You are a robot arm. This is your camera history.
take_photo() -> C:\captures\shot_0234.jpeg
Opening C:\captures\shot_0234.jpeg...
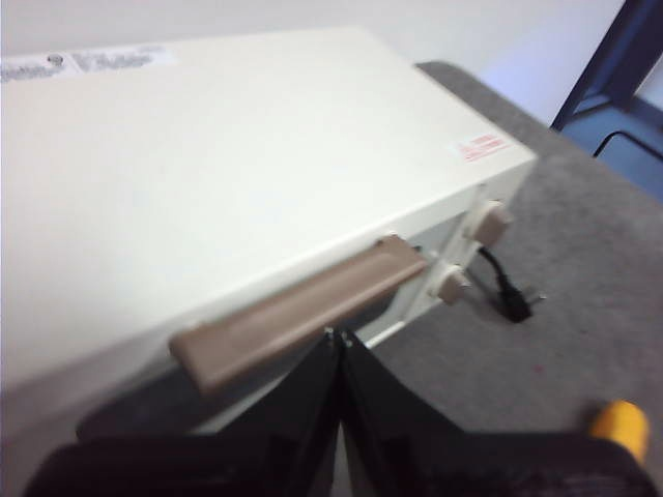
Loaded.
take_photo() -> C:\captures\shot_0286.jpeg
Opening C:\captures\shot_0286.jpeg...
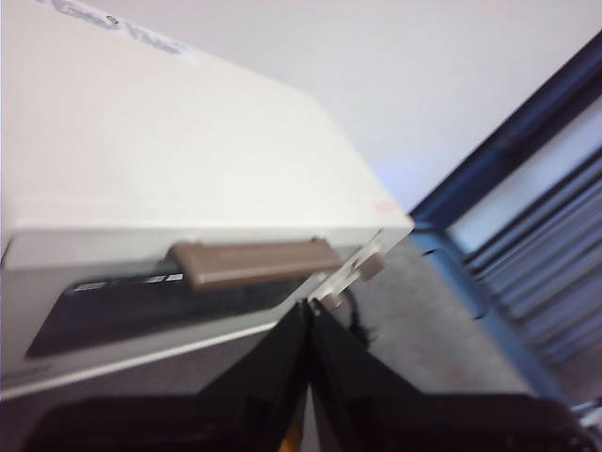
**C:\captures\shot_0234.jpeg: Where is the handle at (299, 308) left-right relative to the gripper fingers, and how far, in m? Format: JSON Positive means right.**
{"right_m": -0.019}

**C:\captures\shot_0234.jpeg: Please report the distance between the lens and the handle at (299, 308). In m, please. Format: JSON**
{"result_m": 0.218}

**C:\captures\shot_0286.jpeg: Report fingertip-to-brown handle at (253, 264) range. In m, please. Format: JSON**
{"result_m": 0.136}

